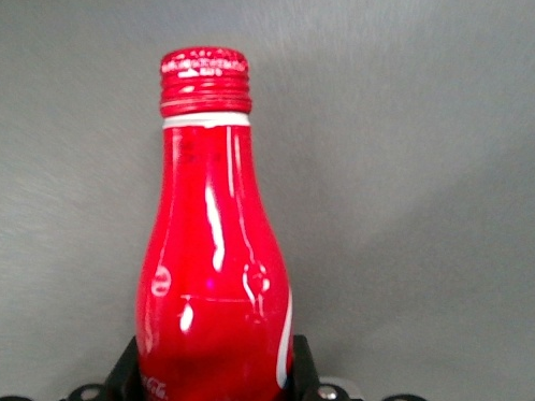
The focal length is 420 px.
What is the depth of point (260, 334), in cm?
11.6
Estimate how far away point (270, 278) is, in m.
0.12
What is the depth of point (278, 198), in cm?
17.4
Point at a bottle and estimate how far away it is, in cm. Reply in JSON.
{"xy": [215, 303], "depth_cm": 11.2}
